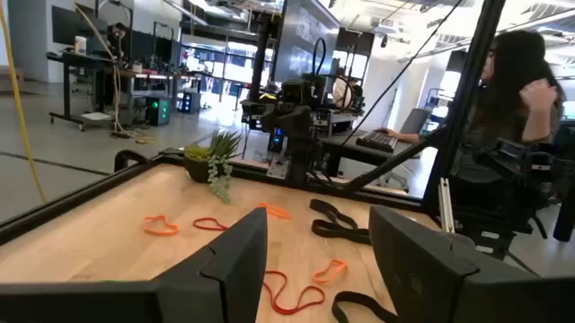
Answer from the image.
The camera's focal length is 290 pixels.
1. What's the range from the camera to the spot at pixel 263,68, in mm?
1351 millimeters
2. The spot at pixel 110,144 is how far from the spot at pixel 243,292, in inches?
156.1 inches
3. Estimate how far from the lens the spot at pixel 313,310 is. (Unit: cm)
35.4 centimeters
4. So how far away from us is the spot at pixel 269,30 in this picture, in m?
1.309 meters
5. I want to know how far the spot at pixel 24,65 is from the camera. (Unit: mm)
4759 millimeters
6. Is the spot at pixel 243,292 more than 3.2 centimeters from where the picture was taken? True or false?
True
